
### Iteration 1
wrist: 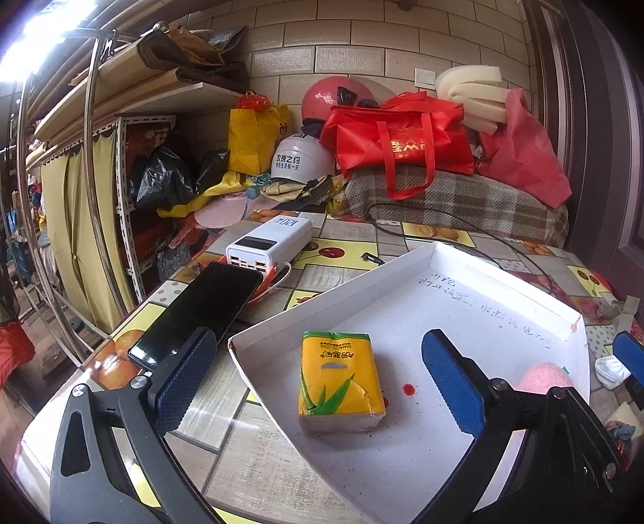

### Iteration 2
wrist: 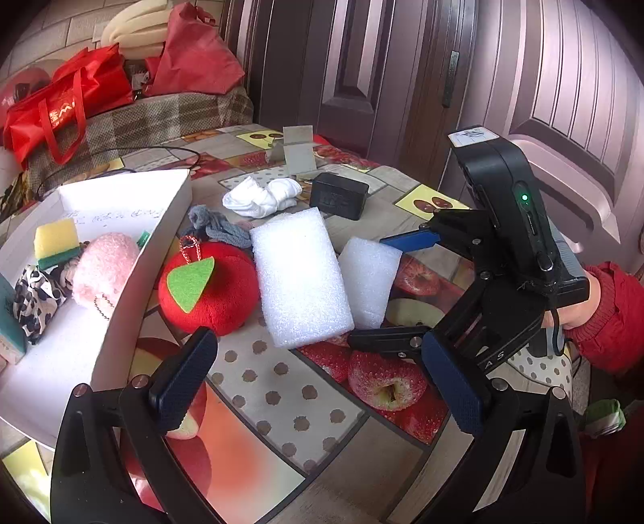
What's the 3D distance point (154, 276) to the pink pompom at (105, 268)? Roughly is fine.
50mm
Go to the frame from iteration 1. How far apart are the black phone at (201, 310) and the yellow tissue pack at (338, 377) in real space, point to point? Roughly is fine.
146mm
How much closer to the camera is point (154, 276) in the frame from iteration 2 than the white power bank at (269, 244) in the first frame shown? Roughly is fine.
140mm
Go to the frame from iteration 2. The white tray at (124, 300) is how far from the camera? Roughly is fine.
117mm
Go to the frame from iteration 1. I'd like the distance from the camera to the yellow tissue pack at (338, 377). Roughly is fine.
146mm
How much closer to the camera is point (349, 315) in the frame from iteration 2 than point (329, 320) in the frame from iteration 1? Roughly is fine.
76mm
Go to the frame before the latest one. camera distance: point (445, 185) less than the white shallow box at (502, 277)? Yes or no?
No
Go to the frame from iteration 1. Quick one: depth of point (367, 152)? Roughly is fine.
556mm
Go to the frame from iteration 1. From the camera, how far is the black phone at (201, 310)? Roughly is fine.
216mm
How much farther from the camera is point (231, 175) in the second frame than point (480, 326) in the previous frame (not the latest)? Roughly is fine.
130mm
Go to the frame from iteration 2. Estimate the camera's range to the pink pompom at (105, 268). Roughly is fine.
123mm
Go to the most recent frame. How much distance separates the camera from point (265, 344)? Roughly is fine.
156mm
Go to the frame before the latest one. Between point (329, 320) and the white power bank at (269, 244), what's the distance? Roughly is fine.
138mm
